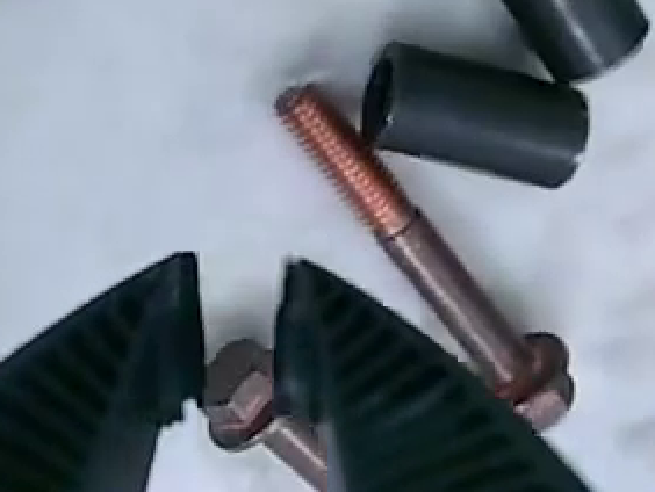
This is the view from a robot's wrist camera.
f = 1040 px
| lens-to-long bolt at (x=409, y=244) distance | 7 inches |
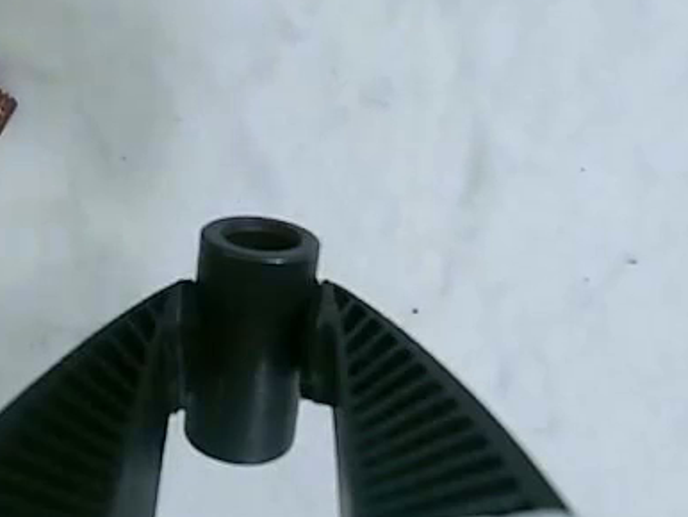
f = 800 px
| lens-to-sleeve at (x=257, y=350) distance | 5 inches |
